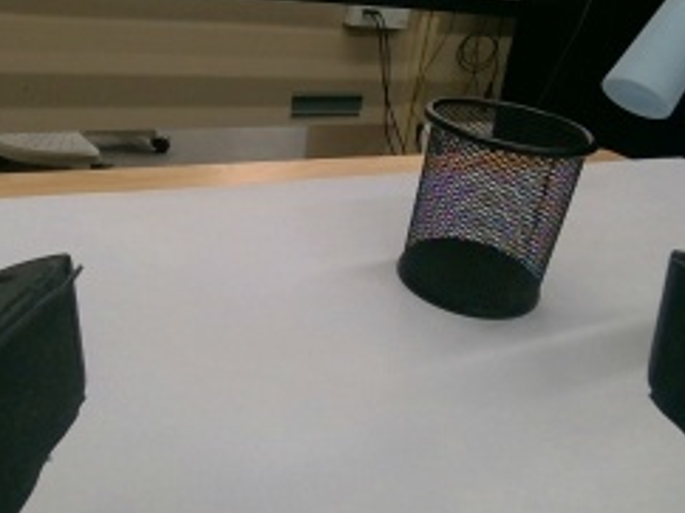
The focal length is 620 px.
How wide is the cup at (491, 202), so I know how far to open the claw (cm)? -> 7.6 cm.
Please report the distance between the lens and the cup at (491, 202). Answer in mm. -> 305 mm.
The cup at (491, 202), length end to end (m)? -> 0.126 m.
